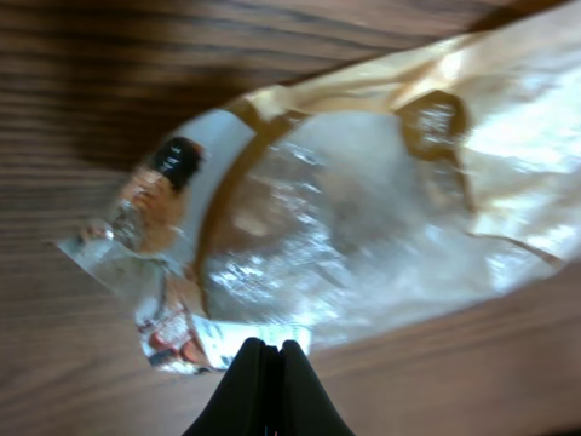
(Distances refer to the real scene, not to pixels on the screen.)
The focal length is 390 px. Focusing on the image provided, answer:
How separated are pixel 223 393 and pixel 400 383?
0.730 feet

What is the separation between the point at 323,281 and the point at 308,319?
0.048ft

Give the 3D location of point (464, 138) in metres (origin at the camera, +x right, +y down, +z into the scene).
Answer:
(0.053, -0.024, 0.123)

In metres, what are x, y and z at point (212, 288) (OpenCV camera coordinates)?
(-0.024, 0.022, 0.120)

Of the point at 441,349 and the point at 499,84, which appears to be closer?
the point at 499,84

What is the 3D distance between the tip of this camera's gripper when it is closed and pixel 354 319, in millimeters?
47

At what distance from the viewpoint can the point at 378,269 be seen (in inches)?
4.97

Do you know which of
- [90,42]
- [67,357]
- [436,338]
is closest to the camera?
[90,42]

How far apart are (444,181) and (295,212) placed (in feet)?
0.158

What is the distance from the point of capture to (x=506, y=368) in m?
0.281

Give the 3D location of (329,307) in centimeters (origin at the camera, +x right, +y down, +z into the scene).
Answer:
(1.3, 2.9, 12.8)

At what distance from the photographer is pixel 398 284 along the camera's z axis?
129 millimetres

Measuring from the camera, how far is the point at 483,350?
0.844ft

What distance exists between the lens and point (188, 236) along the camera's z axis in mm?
114

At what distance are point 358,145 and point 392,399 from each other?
21.3 centimetres

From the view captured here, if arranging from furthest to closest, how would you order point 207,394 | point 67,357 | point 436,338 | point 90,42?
point 436,338 → point 207,394 → point 67,357 → point 90,42

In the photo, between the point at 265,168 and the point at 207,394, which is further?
the point at 207,394

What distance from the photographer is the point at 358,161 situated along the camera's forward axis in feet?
0.392

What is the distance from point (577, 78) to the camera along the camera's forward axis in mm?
119

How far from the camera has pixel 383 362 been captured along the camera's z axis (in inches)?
9.31

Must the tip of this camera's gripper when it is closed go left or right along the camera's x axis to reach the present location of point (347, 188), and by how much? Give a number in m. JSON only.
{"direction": "right", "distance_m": 0.023}

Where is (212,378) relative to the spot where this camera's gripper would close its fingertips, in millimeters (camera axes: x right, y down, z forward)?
(-36, 51, 110)

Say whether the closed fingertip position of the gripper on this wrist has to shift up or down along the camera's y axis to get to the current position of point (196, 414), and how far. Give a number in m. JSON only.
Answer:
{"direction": "down", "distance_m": 0.080}

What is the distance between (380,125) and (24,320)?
153 mm

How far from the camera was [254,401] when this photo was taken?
0.065 m

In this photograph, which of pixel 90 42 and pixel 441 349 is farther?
pixel 441 349

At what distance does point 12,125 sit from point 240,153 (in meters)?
0.066
